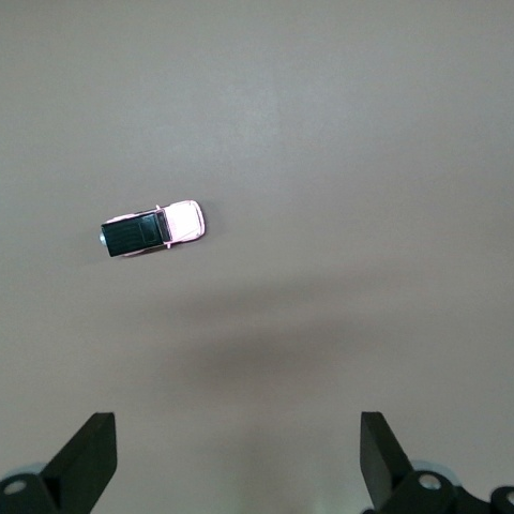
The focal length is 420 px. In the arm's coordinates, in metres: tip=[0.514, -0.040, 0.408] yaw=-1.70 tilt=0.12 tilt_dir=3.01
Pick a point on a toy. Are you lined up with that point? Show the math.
Toy: at (152, 229)
Spot straight below the gripper: (258, 245)
Error right in the picture ≈ -0.133 m
Error up in the picture ≈ 0.029 m
Picture right, in the arm's axes = (cos(yaw), sin(yaw)) = (cos(-1.70), sin(-1.70)) = (-0.129, -0.992)
Picture up, in the arm's axes = (-sin(yaw), cos(yaw)) = (0.992, -0.129)
Move = error right × picture right + error up × picture up = -0.133 × (-0.129, -0.992) + 0.029 × (0.992, -0.129) = (0.046, 0.128) m
Target = tip + move = (0.514, -0.040) + (0.046, 0.128) = (0.560, 0.088) m
Length of the move = √(0.046² + 0.128²) = 0.136 m
Lined up (within 0.02 m)? 0.136 ≥ 0.02, so no
